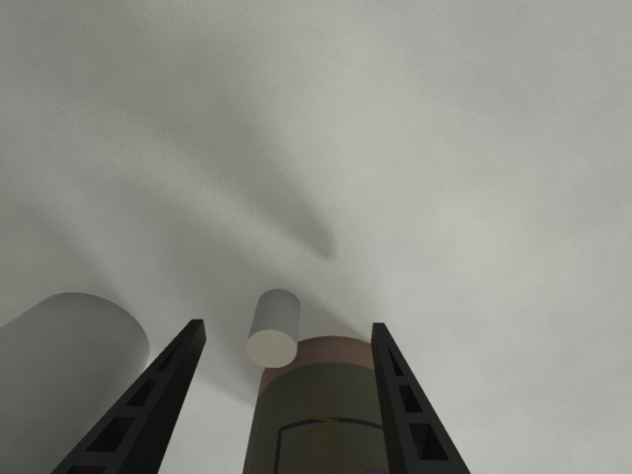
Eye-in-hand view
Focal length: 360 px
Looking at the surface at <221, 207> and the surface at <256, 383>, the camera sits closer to the surface at <221, 207>.
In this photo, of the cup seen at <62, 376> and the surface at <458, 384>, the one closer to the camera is the cup seen at <62, 376>.
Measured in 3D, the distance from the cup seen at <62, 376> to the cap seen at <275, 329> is 6.8 centimetres.
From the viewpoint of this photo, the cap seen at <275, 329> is 12.3 centimetres away.
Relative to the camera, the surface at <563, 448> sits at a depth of 18.6 centimetres.
